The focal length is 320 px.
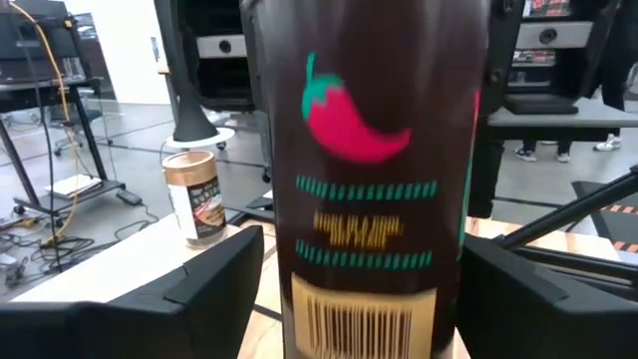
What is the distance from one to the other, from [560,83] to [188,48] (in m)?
0.174

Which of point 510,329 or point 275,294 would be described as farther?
point 275,294

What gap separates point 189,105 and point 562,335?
2050mm

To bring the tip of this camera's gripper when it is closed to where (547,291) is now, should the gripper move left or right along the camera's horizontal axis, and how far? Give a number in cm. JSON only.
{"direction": "right", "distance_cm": 3.2}

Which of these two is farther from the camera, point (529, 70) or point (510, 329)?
point (529, 70)

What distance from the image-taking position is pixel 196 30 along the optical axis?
155 millimetres

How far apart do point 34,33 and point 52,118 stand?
1.638m

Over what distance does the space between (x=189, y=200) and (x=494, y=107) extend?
34.2cm

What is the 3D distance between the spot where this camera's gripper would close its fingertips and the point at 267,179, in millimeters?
2912

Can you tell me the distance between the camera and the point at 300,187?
0.063 meters

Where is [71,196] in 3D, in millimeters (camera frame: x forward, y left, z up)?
(2456, 1926, -109)

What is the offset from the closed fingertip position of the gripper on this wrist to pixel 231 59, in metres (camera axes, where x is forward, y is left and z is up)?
(0.052, 0.055, 0.081)

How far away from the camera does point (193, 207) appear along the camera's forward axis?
15.21 inches

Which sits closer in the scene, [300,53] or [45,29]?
[300,53]

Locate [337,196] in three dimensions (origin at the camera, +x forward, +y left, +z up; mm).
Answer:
(60, -3, -3)

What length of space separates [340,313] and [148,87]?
6299 mm

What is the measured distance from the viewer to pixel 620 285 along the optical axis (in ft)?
1.616

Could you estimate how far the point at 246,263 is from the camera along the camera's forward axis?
0.088m

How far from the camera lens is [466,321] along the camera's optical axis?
0.280 ft

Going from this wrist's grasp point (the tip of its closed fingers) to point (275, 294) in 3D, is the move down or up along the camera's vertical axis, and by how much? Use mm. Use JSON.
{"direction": "down", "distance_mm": 167}

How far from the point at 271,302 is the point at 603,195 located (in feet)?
1.692

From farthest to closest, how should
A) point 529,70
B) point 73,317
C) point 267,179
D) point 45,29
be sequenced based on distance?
1. point 267,179
2. point 45,29
3. point 529,70
4. point 73,317

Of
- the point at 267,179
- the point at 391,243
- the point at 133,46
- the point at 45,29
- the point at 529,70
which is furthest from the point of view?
the point at 133,46

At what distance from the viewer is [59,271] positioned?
74.14 inches

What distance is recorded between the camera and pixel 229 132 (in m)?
2.025

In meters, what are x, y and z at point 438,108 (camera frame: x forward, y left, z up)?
(0.053, -0.019, 0.012)

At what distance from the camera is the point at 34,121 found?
3359 millimetres
